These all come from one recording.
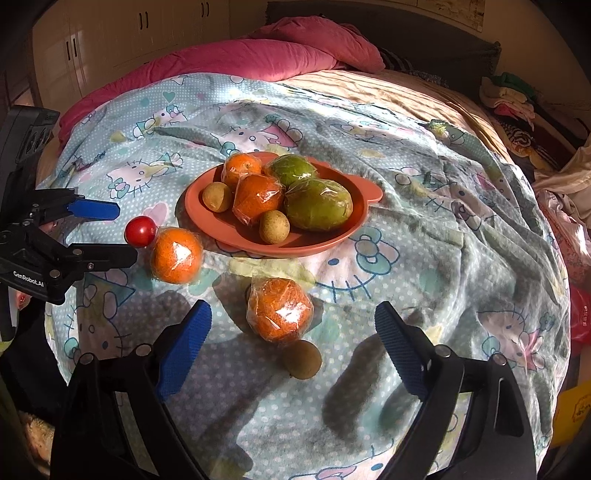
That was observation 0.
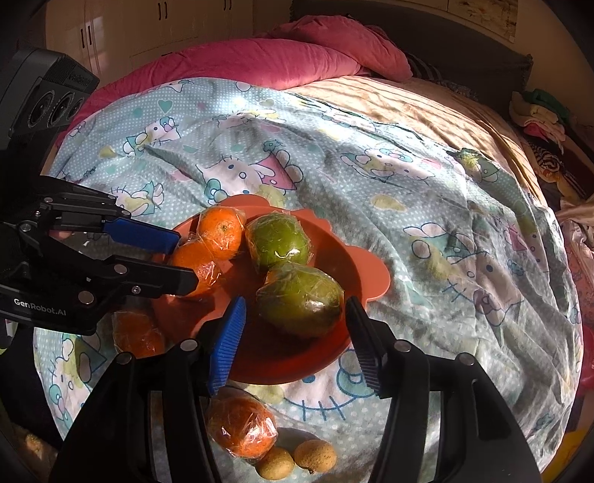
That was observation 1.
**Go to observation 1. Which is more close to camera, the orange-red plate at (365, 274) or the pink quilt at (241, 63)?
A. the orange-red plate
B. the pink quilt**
A.

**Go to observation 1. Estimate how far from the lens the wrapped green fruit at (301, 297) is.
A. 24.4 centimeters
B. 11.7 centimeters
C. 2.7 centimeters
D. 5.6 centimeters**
B.

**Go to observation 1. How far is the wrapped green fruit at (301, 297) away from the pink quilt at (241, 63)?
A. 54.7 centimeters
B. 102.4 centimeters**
A.

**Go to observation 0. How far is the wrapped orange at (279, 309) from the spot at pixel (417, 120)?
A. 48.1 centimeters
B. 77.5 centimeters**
A.

